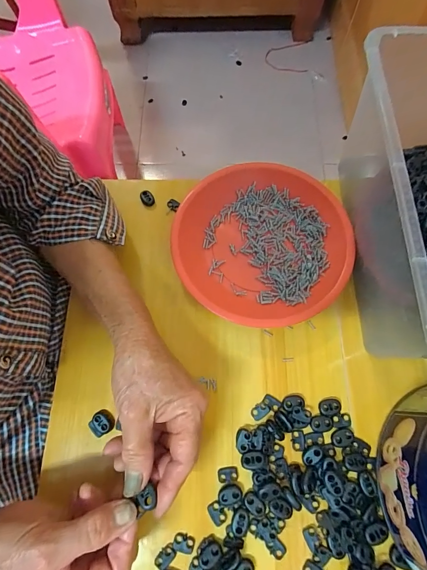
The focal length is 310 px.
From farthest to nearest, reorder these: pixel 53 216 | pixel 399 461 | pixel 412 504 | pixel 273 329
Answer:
pixel 273 329 > pixel 53 216 > pixel 399 461 > pixel 412 504

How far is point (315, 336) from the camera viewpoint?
0.333 m

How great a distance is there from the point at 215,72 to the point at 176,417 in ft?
3.997

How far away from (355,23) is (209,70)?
49.5 centimetres

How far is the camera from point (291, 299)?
0.336 meters

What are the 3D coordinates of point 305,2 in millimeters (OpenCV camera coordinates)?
(298, -916, 1022)

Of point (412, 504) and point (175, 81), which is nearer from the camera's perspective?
point (412, 504)

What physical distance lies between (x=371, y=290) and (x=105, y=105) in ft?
2.331

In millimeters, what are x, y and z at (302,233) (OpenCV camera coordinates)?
(104, -60, 369)

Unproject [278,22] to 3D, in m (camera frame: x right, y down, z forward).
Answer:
(0.227, -0.912, 1.093)

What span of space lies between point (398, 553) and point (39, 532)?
28.8 cm

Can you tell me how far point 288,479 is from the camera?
11.36 inches

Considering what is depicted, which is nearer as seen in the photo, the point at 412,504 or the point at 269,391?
the point at 412,504

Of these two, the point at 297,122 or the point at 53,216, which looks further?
the point at 297,122

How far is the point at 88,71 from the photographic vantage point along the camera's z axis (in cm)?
74.4

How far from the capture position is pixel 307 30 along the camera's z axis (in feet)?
3.707

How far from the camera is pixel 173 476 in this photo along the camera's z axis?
0.237 metres

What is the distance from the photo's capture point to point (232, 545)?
0.892 ft

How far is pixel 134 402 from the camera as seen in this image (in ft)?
0.782

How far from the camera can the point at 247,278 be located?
1.165 ft

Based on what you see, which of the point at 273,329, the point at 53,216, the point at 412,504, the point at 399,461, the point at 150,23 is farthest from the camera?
the point at 150,23

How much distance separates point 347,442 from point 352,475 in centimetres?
2.8

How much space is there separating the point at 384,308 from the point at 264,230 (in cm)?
15.2
